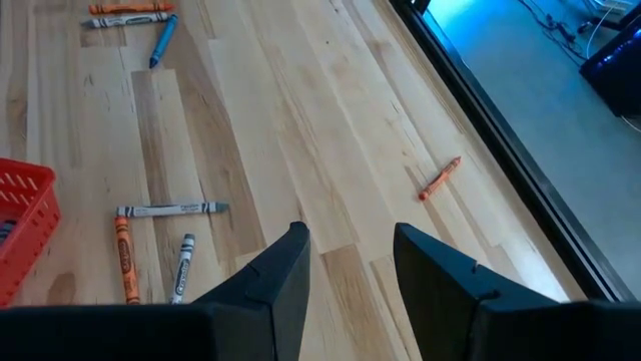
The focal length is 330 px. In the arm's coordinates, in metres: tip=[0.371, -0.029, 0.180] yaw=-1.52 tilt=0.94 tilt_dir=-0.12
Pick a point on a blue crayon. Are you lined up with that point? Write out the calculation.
Blue crayon: at (163, 41)
Going straight down, the gripper lands at: (287, 324)
Error right in the image ≈ -0.167 m
Error up in the image ≈ 0.293 m
Image right, in the arm's axes = (cos(yaw), sin(yaw)) = (cos(-1.52), sin(-1.52)) = (0.051, -0.999)
Image up, in the arm's axes = (-sin(yaw), cos(yaw)) = (0.999, 0.051)
Move = error right × image right + error up × image up = -0.167 × (0.051, -0.999) + 0.293 × (0.999, 0.051) = (0.284, 0.182) m
Target = tip + move = (0.371, -0.029) + (0.284, 0.182) = (0.655, 0.153) m
Distance to move = √(0.284² + 0.182²) = 0.337 m
Lined up (within 0.02 m)? 0.337 ≥ 0.02, so no
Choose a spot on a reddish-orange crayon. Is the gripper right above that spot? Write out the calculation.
Reddish-orange crayon: at (448, 169)
Going straight down, the gripper lands at: (287, 324)
Error right in the image ≈ 0.181 m
Error up in the image ≈ 0.177 m
Image right, in the arm's axes = (cos(yaw), sin(yaw)) = (cos(-1.52), sin(-1.52)) = (0.051, -0.999)
Image up, in the arm's axes = (-sin(yaw), cos(yaw)) = (0.999, 0.051)
Move = error right × image right + error up × image up = 0.181 × (0.051, -0.999) + 0.177 × (0.999, 0.051) = (0.186, -0.172) m
Target = tip + move = (0.371, -0.029) + (0.186, -0.172) = (0.557, -0.201) m
Distance to move = √(0.186² + (-0.172)²) = 0.253 m
Lined up (within 0.02 m)? 0.253 ≥ 0.02, so no
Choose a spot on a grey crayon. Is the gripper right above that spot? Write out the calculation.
Grey crayon: at (212, 207)
Going straight down, the gripper lands at: (287, 324)
Error right in the image ≈ -0.075 m
Error up in the image ≈ 0.094 m
Image right, in the arm's axes = (cos(yaw), sin(yaw)) = (cos(-1.52), sin(-1.52)) = (0.051, -0.999)
Image up, in the arm's axes = (-sin(yaw), cos(yaw)) = (0.999, 0.051)
Move = error right × image right + error up × image up = -0.075 × (0.051, -0.999) + 0.094 × (0.999, 0.051) = (0.090, 0.080) m
Target = tip + move = (0.371, -0.029) + (0.090, 0.080) = (0.461, 0.051) m
Distance to move = √(0.090² + 0.080²) = 0.120 m
Lined up (within 0.02 m)? 0.120 ≥ 0.02, so no
